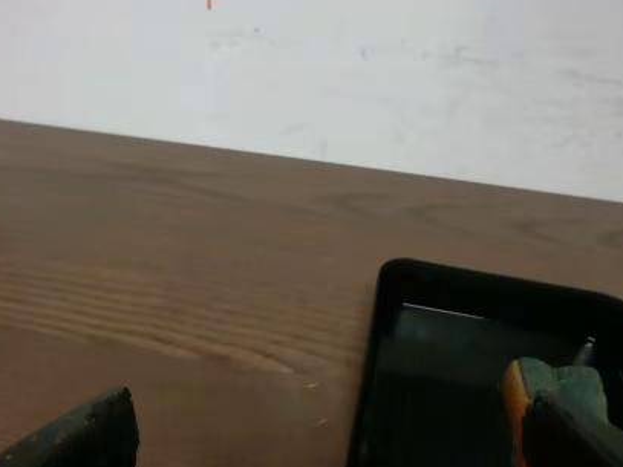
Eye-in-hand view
Guess how far the point at (605,32) is from the lens. Use cm. Digits only.
Answer:
50.6
How far off is the point at (384,228) from whoever took this picture? Use cm. Digits only.
Answer:
49.0
Which is further off, the point at (357,385) or the point at (231,40)?
Answer:
point at (231,40)
